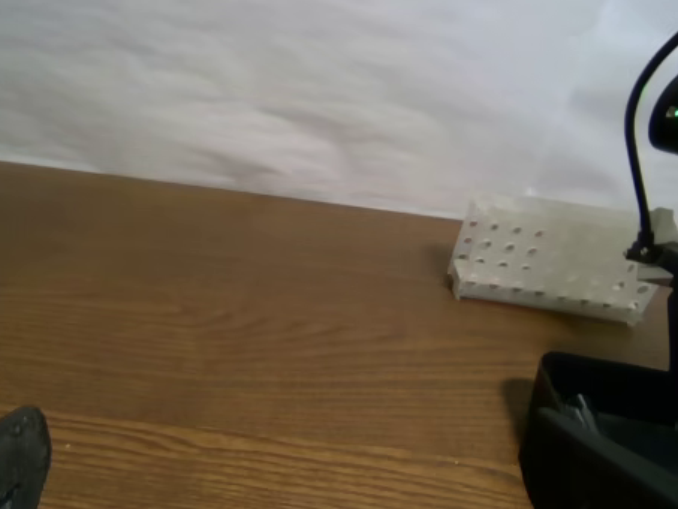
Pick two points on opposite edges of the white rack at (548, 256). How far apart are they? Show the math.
Physical size ≈ 10.4 cm
Opposite edges: (550, 308), (567, 202)
Size in pixels = √((567 - 550)² + (308 - 202)²) = 107 px
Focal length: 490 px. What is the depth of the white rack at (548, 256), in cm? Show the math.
Distance from the camera = focal length · physical size / size in pixels = 490 · 10.4 / 107 = 47.6 cm
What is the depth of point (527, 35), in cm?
53.6
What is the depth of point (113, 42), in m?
0.57
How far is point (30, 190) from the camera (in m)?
0.58
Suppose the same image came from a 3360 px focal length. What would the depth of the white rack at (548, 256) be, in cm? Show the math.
Distance from the camera = focal length · physical size / size in pixels = 3360 · 10.4 / 107 = 326.6 cm
